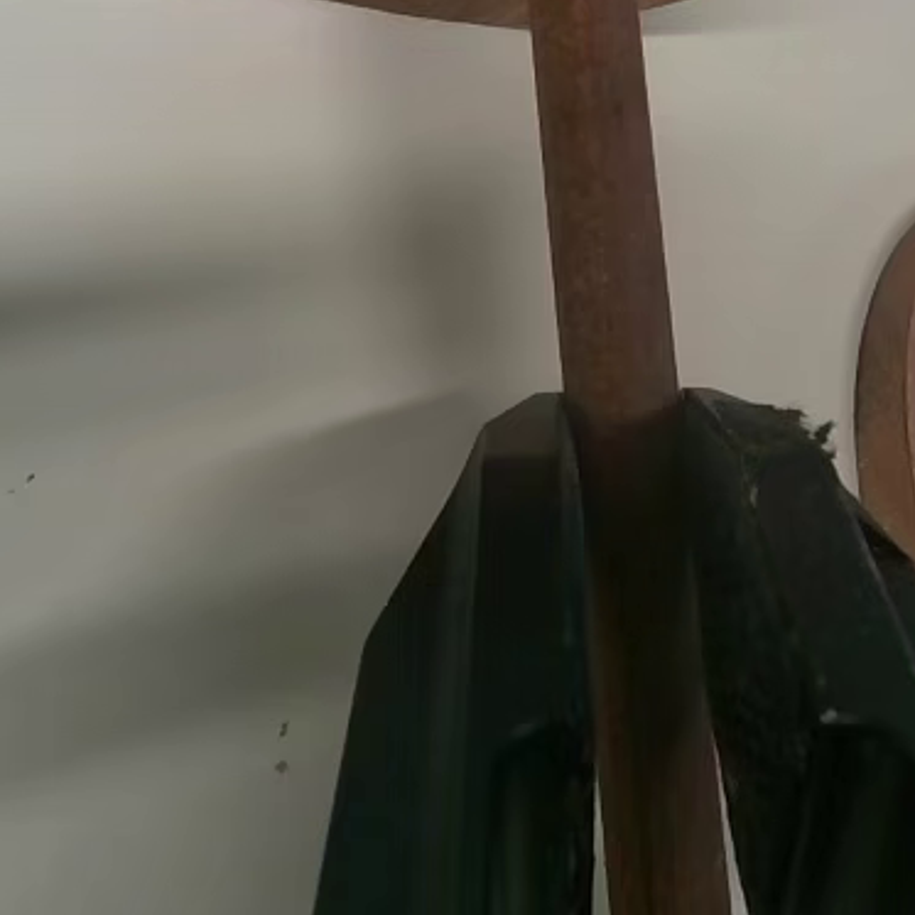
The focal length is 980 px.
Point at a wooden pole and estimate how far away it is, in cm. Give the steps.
Location: (602, 190)
Edges: (564, 377), (676, 366)
Apparent span = √((676 − 564)² + (377 − 366)²) = 113 px
Real span ≈ 1.1 cm
Depth = focal length × real span ÷ apparent span = 980 × 1.1 ÷ 113 = 9.5 cm
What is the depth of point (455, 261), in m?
0.139
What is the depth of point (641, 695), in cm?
8.6
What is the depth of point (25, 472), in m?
0.108
